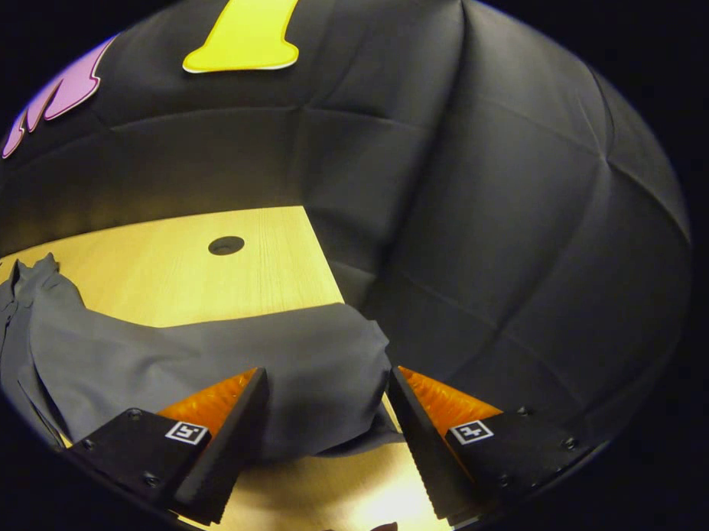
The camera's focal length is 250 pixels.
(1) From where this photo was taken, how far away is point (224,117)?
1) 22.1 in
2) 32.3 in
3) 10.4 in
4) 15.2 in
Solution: 3
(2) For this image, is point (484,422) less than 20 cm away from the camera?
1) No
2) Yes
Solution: 2
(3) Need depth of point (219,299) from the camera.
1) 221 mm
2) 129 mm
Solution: 1
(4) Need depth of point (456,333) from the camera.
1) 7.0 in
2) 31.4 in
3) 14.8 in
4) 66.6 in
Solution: 3
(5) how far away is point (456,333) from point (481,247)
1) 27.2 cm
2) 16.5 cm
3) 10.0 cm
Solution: 2
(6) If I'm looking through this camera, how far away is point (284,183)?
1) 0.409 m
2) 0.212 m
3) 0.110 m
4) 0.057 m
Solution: 1
